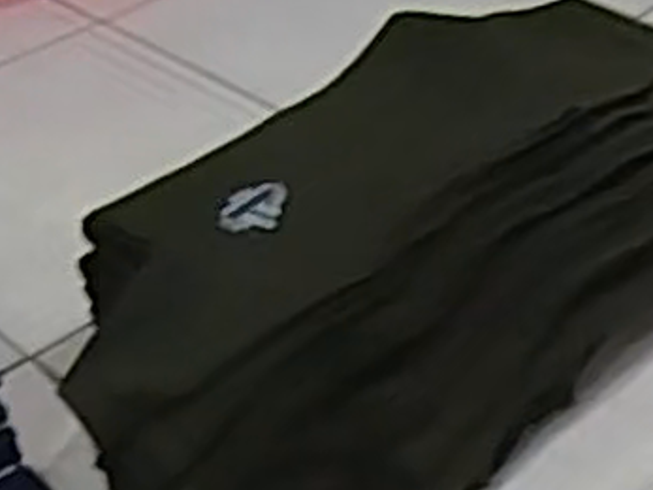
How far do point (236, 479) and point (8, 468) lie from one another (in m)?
0.164

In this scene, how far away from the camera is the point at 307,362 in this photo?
2.716ft

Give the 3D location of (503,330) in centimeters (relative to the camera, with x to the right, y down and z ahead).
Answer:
(11.3, 5.7, 92.1)

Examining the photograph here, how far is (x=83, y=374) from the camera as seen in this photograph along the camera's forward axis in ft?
2.819

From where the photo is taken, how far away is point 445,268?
0.869 m

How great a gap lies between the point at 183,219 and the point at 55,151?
35.7cm

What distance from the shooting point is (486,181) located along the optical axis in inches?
34.83

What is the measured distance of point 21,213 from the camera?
1224 mm

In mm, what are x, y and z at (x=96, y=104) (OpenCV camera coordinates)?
(-221, -136, 1297)

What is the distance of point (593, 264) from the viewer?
995 mm

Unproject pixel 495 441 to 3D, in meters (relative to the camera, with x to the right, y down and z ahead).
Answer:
(0.113, 0.134, 0.953)

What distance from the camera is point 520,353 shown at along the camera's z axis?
94.9 cm

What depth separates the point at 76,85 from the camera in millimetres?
1288

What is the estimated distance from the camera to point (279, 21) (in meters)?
1.694

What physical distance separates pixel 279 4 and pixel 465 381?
90.2 centimetres
